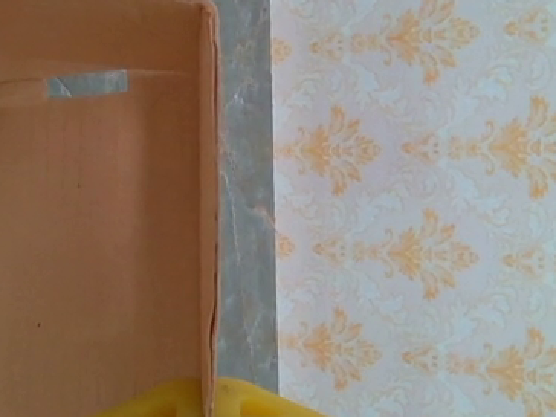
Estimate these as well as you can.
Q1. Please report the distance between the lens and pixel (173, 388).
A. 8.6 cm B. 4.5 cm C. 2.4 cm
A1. A. 8.6 cm

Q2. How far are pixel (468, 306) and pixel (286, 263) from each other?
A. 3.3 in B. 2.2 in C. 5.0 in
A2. C. 5.0 in

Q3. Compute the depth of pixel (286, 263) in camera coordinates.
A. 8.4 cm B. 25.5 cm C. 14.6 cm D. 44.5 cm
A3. D. 44.5 cm

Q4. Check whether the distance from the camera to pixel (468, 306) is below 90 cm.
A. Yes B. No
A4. A. Yes

